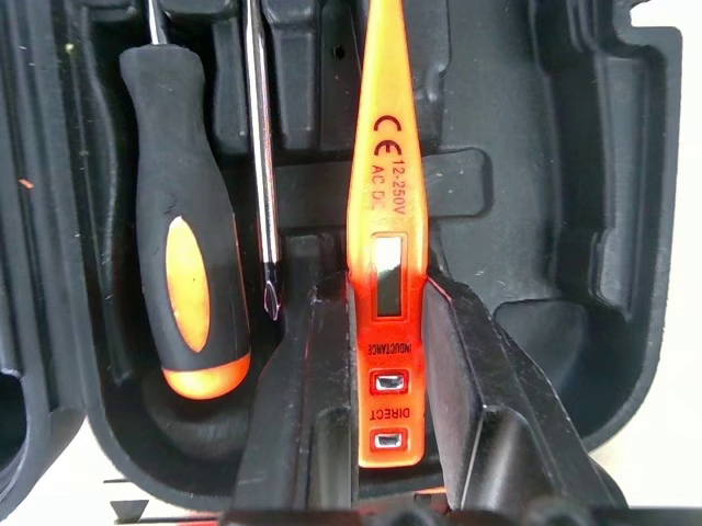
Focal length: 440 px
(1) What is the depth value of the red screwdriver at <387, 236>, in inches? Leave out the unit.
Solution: 3.7
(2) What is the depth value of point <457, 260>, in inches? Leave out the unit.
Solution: 5.0
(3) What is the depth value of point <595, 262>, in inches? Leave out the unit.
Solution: 4.5
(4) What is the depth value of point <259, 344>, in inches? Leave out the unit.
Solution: 4.6
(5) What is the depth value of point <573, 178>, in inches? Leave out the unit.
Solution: 4.8
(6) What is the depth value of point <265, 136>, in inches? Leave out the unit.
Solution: 4.2
